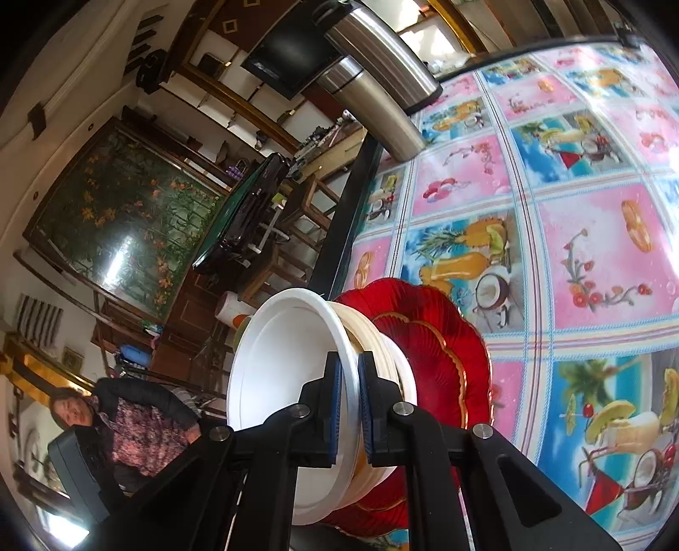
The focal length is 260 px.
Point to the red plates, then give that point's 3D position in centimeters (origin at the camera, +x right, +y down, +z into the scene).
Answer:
[441, 339], at (6.6, 3.3, 17.2)

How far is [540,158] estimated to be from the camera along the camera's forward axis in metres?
0.194

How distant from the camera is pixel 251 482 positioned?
0.050m

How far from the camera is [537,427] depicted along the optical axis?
11.9cm

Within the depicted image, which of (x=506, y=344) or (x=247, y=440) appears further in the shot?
(x=506, y=344)

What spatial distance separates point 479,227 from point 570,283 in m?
0.107

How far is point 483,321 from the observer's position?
0.185 meters

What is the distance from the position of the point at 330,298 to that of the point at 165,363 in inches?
100.71

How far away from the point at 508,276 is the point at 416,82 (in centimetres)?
45.8

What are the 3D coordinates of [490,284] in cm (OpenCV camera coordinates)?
(11.9, -0.6, 19.3)

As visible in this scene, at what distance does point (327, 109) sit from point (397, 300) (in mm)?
2735

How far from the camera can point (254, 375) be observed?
0.641ft

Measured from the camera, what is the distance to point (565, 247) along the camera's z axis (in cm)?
15.2

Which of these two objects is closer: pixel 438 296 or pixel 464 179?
pixel 438 296

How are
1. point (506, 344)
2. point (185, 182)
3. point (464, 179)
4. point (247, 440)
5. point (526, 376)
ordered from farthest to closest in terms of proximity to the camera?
point (185, 182) → point (464, 179) → point (506, 344) → point (526, 376) → point (247, 440)

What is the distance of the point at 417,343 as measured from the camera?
19.4cm

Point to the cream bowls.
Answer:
[384, 339]

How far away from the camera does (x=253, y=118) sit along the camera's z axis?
229.0 centimetres

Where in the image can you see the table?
[594, 237]

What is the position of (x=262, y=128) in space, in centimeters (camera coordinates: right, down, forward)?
(-93.9, -183.7, 241.5)
